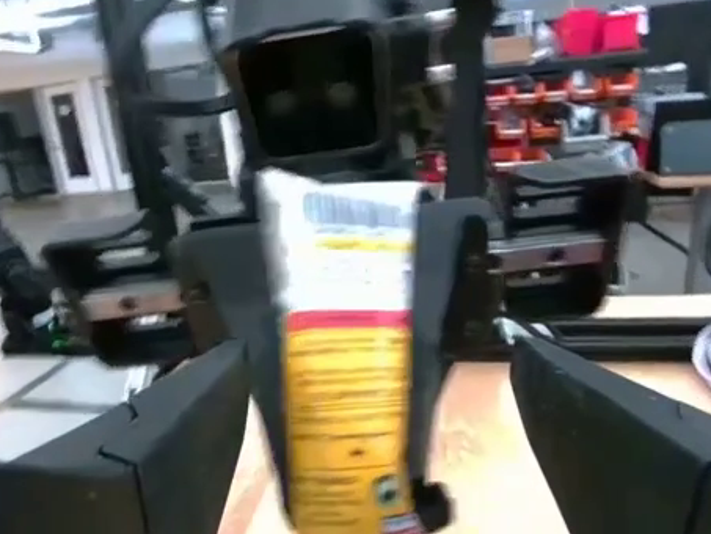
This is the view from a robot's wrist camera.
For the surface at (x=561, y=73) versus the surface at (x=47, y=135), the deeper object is the surface at (x=47, y=135).
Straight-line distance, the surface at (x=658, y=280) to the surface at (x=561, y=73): 158.4 centimetres.
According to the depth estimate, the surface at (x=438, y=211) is 14.4 centimetres from the camera.
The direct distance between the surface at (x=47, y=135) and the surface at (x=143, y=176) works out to 540.9 centimetres.
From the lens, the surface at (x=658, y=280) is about 296.7 centimetres away.
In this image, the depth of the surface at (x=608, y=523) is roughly 7.7 centimetres.
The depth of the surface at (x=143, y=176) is 57.2 centimetres.
